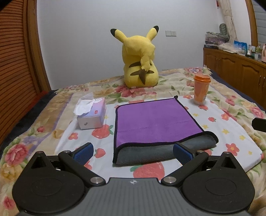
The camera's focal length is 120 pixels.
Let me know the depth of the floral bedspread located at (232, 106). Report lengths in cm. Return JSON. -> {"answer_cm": 49.8}
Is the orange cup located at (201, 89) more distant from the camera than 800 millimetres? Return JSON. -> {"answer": false}
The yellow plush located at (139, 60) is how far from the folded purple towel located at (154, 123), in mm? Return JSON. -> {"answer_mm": 457}
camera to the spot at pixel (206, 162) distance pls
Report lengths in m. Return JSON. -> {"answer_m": 0.084}
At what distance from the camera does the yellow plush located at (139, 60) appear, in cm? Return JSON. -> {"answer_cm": 70.0}
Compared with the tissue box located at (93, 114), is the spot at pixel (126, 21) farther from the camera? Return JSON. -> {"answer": true}
